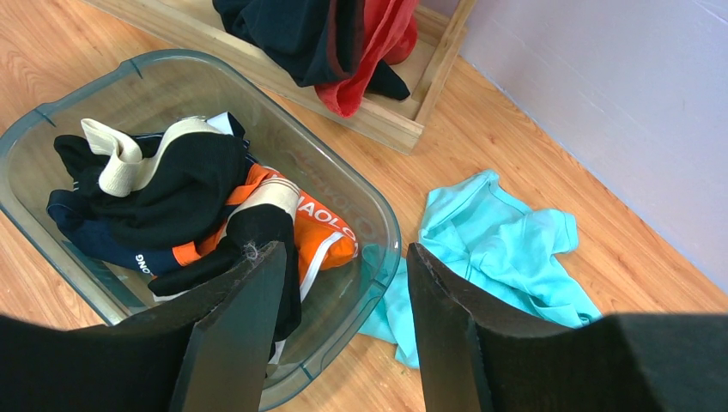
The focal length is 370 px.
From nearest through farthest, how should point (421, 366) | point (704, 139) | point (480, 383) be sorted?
point (480, 383) < point (421, 366) < point (704, 139)

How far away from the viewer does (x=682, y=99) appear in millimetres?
436

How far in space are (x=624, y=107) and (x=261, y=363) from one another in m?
0.559

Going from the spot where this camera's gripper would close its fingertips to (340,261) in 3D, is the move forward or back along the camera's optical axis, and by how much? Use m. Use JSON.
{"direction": "forward", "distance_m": 0.240}

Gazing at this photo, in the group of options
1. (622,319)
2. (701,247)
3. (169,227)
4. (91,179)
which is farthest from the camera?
(701,247)

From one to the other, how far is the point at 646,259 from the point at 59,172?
29.00 inches

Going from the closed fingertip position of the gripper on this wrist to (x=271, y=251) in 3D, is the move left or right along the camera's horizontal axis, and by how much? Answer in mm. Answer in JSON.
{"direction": "left", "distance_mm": 26}

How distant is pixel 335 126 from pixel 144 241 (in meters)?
0.283

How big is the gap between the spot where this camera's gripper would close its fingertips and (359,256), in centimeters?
28.8

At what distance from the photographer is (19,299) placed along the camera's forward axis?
35.7 cm

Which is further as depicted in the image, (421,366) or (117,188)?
(117,188)

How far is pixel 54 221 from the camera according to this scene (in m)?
0.334

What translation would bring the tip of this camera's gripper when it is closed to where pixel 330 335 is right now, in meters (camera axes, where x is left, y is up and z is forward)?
(0.020, -0.096, 0.174)

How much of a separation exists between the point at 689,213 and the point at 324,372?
527 millimetres

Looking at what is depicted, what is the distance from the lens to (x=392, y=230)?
372mm

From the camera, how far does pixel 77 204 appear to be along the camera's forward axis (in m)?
0.352

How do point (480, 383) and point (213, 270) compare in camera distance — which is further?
point (213, 270)

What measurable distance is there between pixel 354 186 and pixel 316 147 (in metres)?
0.059

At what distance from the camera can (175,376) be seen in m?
0.063

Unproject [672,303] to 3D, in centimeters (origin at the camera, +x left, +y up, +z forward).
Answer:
(-42.5, -13.6, 49.9)

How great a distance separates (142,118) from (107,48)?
0.482ft

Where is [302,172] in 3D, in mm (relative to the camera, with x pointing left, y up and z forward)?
(72, 39, 462)

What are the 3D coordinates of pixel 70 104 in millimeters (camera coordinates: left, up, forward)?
(289, 99, 365)

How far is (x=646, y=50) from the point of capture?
432mm

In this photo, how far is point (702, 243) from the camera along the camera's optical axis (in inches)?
20.11

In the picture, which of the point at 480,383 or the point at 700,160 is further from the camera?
the point at 700,160

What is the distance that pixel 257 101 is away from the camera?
410 mm
